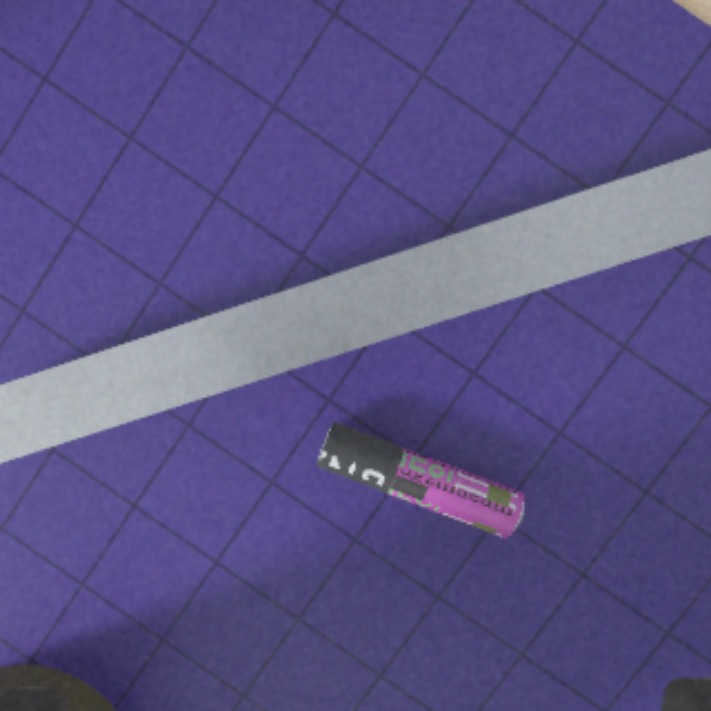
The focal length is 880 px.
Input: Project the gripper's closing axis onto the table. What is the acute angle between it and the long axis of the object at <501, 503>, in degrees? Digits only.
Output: 21
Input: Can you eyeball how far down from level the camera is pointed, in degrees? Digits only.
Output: 87
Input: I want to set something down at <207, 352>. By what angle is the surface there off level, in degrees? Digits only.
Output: 0
